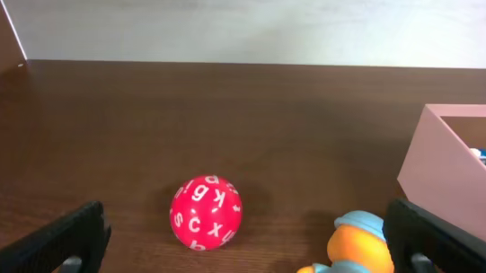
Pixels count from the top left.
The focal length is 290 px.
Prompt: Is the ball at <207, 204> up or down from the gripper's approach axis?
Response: Down.

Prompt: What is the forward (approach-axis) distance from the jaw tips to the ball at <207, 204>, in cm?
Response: 10.3 cm.

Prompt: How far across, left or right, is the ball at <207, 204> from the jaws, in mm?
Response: 32 mm to the left.

